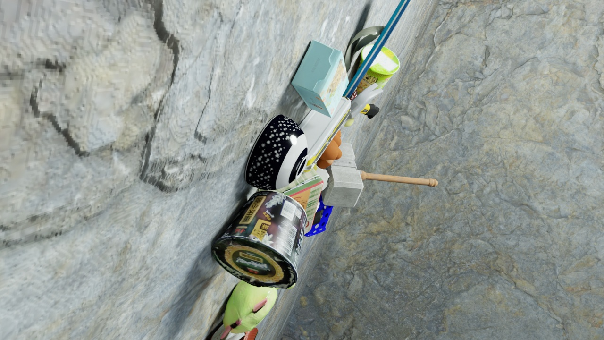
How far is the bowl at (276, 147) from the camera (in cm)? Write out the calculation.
Edge pixels: (291, 119), (259, 189)
True size ≈ 11.9 cm
Size in pixels = √((291 - 259)² + (189 - 119)²) = 77 px
Focal length ≈ 430 px
Distance = focal length · true size / size in pixels = 430 · 11.9 / 77 = 66.5 cm
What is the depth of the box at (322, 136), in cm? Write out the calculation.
Edge pixels: (351, 101), (304, 168)
True size ≈ 15.5 cm
Size in pixels = √((351 - 304)² + (168 - 101)²) = 82 px
Distance = focal length · true size / size in pixels = 430 · 15.5 / 82 = 81.3 cm
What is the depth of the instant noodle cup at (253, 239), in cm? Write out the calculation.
Edge pixels: (260, 190), (260, 286)
True size ≈ 15.2 cm
Size in pixels = 286 - 190 = 96 px
Distance = focal length · true size / size in pixels = 430 · 15.2 / 96 = 68.1 cm
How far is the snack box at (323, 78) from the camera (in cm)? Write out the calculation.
Edge pixels: (337, 49), (310, 108)
True size ≈ 10.8 cm
Size in pixels = √((337 - 310)² + (108 - 49)²) = 65 px
Distance = focal length · true size / size in pixels = 430 · 10.8 / 65 = 71.4 cm
